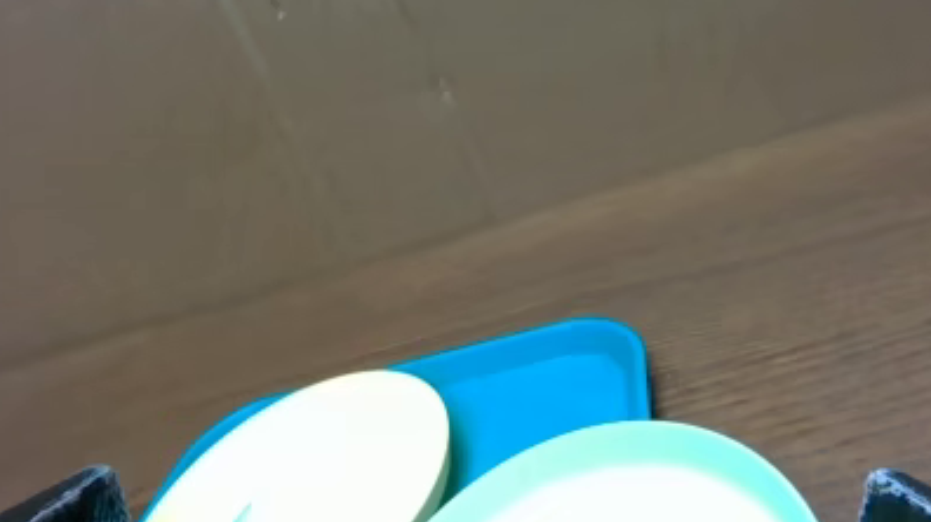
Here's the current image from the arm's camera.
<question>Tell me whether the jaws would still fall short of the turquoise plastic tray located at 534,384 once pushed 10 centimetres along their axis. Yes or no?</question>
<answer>yes</answer>
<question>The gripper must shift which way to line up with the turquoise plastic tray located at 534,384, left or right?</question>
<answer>right</answer>
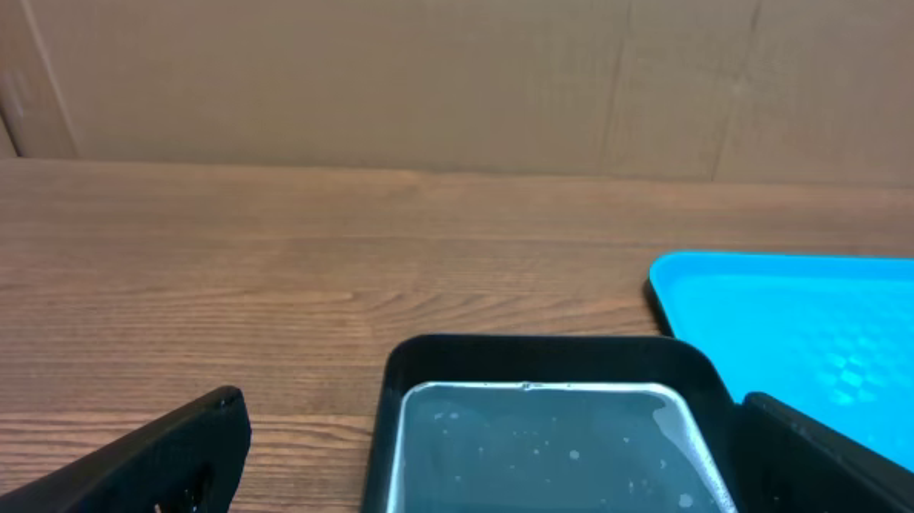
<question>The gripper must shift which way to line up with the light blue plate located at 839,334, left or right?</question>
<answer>right</answer>
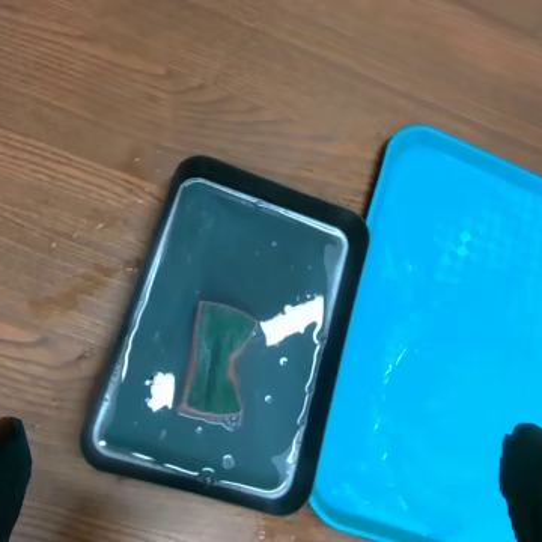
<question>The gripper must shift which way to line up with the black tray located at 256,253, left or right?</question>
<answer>left</answer>
